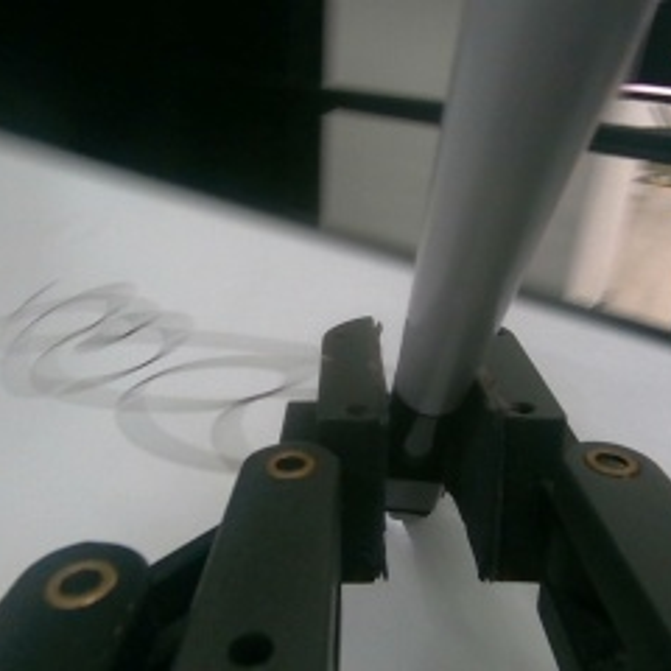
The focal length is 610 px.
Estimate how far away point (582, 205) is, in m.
1.501
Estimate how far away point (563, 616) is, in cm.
7.0
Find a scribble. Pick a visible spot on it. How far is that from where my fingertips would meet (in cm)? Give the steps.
Where the fingertips would meet: pixel (407, 370), depth ≈ 11.2 cm
Scribble: pixel (90, 348), depth ≈ 16.6 cm
Ahead = object depth − fingertip depth = 16.6 − 11.2 = 5.4 cm
Right of the fingertips ≈ -8.2 cm
Down from the fingertips ≈ -0.3 cm
Straight-line distance = √(ahead² + right² + down²) = √(5.4² + (-8.2)² + (-0.3)²) = 9.8 cm
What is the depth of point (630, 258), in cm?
265.5
